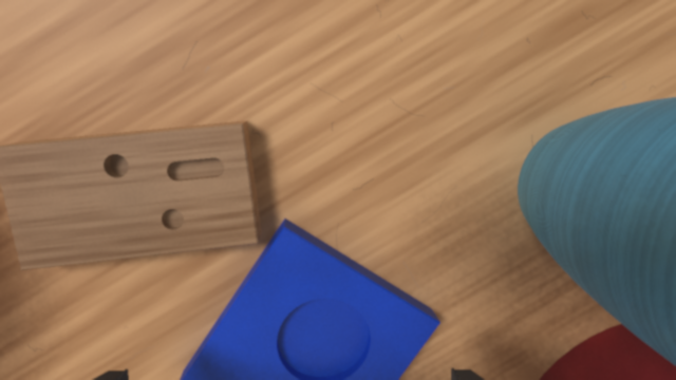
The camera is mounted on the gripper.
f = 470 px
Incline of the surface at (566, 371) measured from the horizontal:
80°
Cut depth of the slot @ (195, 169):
0.4 centimeters
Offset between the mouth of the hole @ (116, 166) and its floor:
0.5 centimeters
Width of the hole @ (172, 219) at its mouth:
0.7 centimeters
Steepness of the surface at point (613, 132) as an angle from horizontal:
84°
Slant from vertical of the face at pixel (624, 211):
2°
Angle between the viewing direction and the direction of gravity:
12°
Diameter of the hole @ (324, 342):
3.2 centimeters
